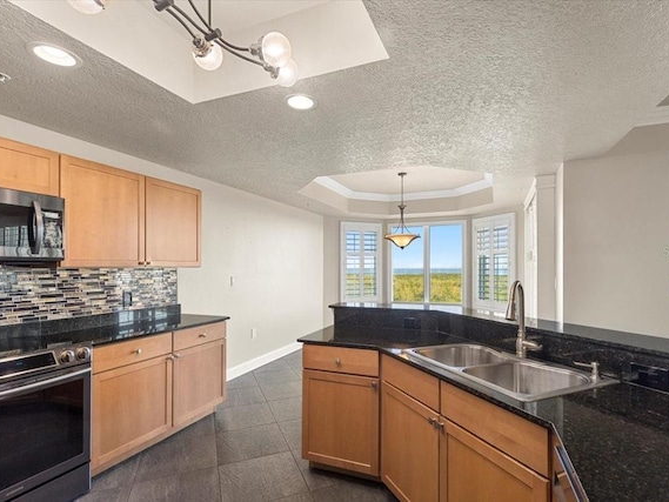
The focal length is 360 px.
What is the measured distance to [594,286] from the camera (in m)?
3.00

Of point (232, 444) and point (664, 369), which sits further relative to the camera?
point (232, 444)

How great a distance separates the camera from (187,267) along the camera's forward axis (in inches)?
136

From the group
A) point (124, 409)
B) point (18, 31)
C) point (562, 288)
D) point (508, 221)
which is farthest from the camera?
point (508, 221)

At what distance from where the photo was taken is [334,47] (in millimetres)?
1727

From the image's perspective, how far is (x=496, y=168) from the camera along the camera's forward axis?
3.48 m

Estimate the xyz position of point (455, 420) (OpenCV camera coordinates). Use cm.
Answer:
(52, 72, 152)

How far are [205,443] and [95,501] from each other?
2.53ft

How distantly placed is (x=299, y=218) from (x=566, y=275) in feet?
12.9

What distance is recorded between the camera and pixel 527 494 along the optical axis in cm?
118

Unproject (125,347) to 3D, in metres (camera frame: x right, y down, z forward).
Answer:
(-1.39, 0.64, 2.45)

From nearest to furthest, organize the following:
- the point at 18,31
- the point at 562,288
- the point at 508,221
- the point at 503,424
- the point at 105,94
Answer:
the point at 503,424 < the point at 18,31 < the point at 105,94 < the point at 562,288 < the point at 508,221

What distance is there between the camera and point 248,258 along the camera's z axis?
470cm

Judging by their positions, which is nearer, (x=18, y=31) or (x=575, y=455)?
(x=575, y=455)

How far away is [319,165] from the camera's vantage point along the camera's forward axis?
3.42 m

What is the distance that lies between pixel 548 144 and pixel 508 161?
0.52 m

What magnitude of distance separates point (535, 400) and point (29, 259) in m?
2.62

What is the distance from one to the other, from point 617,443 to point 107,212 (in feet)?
9.84

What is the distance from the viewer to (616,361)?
1472 mm

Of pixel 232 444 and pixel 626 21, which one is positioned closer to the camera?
pixel 626 21

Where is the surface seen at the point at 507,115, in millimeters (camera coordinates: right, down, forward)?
(1094, -854, 2243)

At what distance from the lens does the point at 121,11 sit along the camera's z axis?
1.74 meters

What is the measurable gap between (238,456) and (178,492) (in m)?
0.47
